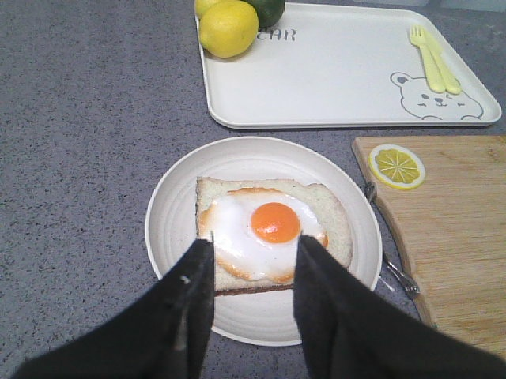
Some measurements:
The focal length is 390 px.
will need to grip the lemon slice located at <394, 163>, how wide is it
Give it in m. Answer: It's about 0.058 m across.
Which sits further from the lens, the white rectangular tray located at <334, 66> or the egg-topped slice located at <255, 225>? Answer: Looks like the white rectangular tray.
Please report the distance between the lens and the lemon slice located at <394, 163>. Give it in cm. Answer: Estimated at 40.3 cm.
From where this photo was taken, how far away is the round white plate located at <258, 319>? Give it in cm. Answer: It's about 29.9 cm away.
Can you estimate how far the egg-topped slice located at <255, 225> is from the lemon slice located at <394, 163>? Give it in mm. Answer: Around 172 mm.
